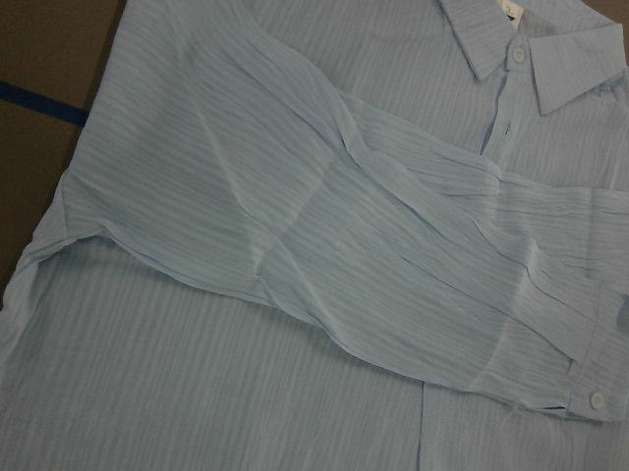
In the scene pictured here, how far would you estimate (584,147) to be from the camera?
1.268ft

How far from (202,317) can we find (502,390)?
0.222 meters

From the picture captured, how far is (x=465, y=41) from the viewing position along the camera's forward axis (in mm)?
355

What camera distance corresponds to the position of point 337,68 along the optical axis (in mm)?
320

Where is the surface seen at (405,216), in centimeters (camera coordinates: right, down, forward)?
(6.4, -1.5, 32.3)

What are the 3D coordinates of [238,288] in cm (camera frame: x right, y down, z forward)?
(-4.7, 3.1, 28.0)

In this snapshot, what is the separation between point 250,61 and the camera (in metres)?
0.298

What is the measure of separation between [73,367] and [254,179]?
5.85 inches

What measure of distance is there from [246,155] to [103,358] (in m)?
0.145

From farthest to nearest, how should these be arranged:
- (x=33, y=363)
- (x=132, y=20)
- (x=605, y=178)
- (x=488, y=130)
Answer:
(x=605, y=178) → (x=488, y=130) → (x=132, y=20) → (x=33, y=363)

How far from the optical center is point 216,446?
0.268 meters

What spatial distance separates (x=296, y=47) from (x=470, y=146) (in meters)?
0.149

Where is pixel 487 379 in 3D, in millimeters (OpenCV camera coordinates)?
(125, 102, 330)

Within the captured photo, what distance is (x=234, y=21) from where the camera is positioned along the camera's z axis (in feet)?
0.977

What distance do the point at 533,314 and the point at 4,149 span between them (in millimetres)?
365

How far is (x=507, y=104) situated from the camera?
363 mm

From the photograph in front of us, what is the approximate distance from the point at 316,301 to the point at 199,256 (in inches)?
3.09

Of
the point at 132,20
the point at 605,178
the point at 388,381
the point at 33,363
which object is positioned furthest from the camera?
the point at 605,178

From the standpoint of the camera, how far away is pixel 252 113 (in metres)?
0.295

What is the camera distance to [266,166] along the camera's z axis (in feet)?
0.965

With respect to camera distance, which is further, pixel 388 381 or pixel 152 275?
pixel 388 381

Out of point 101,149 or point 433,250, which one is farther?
point 433,250

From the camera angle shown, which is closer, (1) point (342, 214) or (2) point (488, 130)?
(1) point (342, 214)
